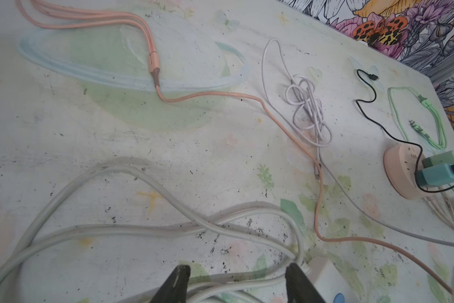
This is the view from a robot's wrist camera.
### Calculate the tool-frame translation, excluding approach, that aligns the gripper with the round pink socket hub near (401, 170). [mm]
Right: 299mm, down: 75mm.

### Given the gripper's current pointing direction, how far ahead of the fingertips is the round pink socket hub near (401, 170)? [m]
About 0.243m.

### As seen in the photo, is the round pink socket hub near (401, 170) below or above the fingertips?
Above.

